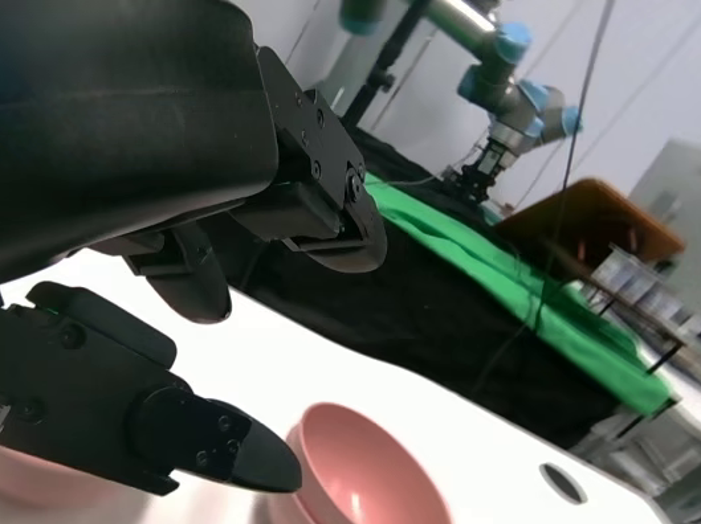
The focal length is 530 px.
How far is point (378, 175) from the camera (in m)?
1.094
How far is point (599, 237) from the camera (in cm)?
103.1
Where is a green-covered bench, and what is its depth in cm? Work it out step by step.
Location: (493, 265)
Opposite edges: (396, 188), (669, 400)
Apparent size = √((669 - 396)² + (400 - 188)²) = 346 px
Real size ≈ 63.2 cm
Depth = focal length × real size / apparent size = 530 × 63.2 / 346 = 96.8 cm
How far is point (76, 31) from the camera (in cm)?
6.4
